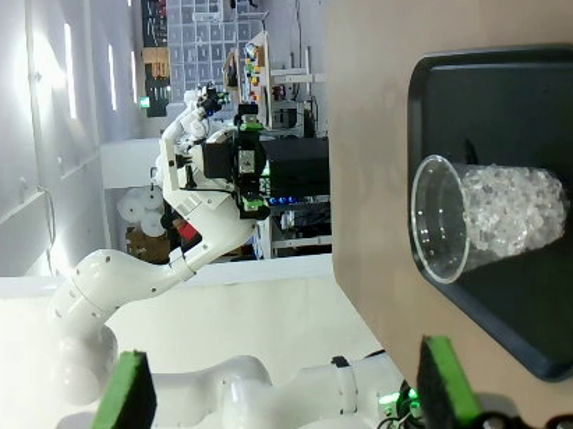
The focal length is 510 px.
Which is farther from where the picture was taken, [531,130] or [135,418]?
[531,130]

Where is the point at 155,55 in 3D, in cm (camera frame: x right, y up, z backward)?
(-149.0, 184.3, -552.3)

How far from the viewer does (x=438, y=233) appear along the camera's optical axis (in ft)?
1.25

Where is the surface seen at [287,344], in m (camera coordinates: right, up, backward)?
(0.006, -0.294, -1.124)

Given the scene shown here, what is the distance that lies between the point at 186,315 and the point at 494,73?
2.770 ft

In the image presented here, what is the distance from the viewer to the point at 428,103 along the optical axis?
56.7 cm

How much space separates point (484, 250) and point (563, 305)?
0.10 meters

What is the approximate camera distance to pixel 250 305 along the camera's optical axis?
3.620ft

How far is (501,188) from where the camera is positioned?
0.34 meters

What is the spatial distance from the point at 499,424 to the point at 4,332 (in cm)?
118.2

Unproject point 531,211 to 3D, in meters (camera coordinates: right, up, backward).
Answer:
(0.173, 0.002, -0.331)

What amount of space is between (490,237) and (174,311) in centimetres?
86.0

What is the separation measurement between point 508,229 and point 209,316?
85.1 centimetres

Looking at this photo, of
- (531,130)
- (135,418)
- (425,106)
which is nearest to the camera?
(135,418)

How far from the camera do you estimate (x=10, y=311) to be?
40.46 inches

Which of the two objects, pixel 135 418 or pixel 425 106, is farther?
pixel 425 106

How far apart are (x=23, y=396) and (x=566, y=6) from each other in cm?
125.5

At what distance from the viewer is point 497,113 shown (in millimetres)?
443

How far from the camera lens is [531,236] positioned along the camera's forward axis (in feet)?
1.10

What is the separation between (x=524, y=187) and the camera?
1.102 ft

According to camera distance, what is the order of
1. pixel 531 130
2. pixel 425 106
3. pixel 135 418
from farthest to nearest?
1. pixel 425 106
2. pixel 531 130
3. pixel 135 418

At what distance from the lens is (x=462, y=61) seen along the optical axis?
19.09 inches
